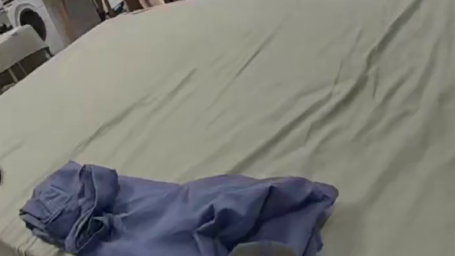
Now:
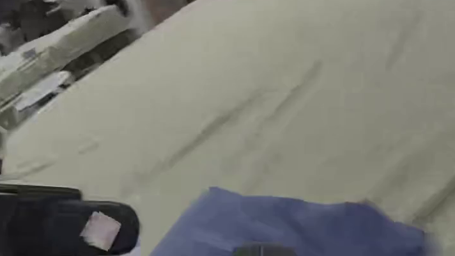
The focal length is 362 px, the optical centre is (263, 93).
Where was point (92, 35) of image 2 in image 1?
[10, 54]
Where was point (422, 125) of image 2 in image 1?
[252, 115]
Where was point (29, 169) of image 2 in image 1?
out of view
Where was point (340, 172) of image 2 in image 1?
[191, 150]
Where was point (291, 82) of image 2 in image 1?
[169, 90]
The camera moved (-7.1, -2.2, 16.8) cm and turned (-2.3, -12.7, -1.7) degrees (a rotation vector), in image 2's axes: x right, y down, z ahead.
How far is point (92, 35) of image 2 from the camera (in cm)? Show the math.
Match in image 1: (10, 54)
Lens distortion: too large to triangulate
Depth by eye: about 210.4 cm
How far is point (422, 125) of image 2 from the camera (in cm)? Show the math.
Match in image 1: (252, 115)
Lens distortion: too large to triangulate
Depth by eye: about 37.4 cm
